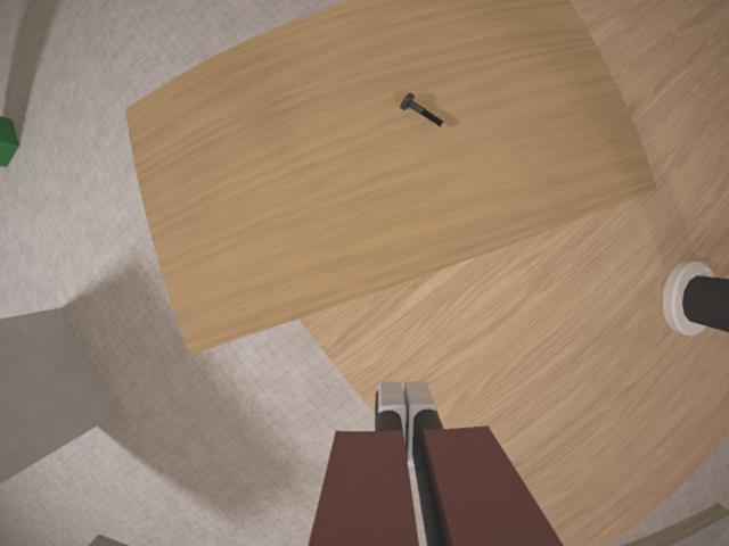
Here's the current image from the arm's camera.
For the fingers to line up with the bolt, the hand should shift 0.032 m to the right.
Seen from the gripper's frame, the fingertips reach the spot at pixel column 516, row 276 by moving 0.131 m to the right, 0.042 m up and 0.214 m forward.
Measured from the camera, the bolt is 0.336 m away.
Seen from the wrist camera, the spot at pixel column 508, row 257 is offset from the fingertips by 0.122 m to the right.
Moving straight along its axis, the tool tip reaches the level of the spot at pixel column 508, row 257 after 0.214 m.
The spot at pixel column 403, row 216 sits 0.241 m from the gripper's fingertips.
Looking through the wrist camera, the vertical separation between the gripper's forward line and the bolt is 0.207 m up.
